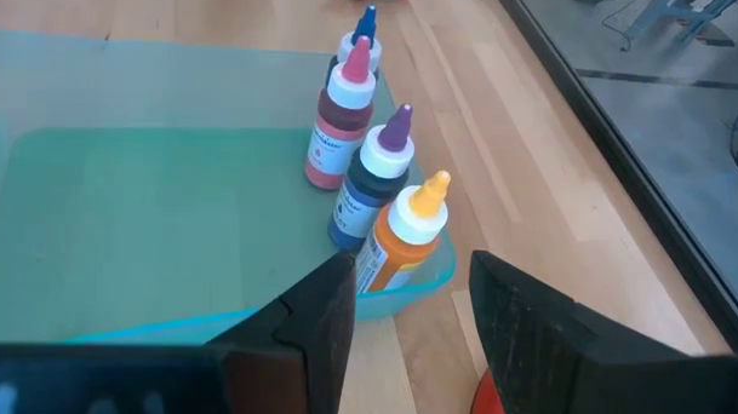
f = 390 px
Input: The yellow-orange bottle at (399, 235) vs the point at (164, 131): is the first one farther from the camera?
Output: No
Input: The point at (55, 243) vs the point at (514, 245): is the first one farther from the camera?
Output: No
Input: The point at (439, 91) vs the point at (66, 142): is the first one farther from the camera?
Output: Yes
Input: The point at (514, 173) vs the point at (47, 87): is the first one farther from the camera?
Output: Yes
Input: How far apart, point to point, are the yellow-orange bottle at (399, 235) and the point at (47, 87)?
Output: 25.0 cm
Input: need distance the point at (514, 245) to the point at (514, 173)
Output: 8.3 cm
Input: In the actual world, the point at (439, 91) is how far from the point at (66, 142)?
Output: 32.5 cm
